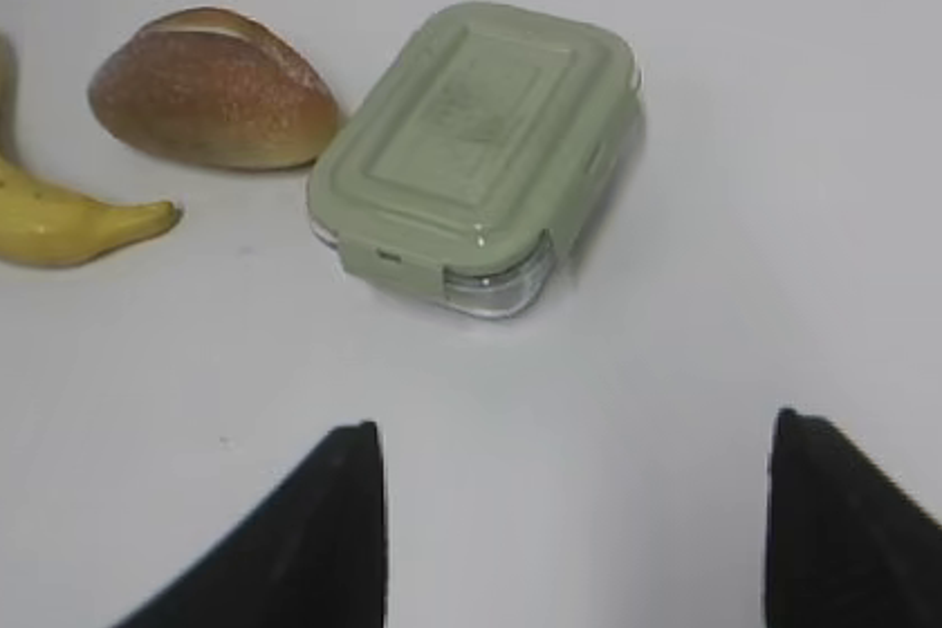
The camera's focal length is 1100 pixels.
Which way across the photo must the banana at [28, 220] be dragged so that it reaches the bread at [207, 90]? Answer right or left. right
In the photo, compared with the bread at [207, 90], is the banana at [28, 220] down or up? down
